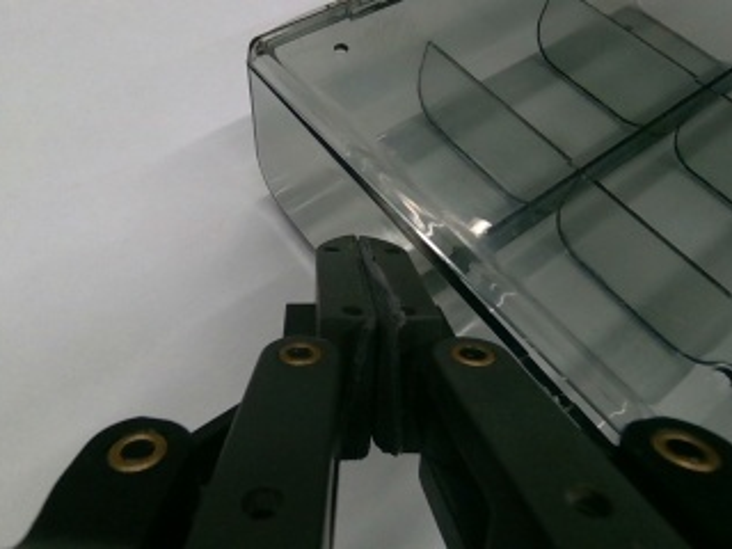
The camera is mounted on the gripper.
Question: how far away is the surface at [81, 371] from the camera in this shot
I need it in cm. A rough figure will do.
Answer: 12 centimetres.

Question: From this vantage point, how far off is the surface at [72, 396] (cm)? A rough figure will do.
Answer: 11 centimetres.

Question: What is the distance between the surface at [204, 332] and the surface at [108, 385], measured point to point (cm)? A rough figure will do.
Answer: 3 centimetres.

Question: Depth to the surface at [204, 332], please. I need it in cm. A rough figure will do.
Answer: 13 centimetres.

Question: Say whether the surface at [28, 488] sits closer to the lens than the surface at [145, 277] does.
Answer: Yep.

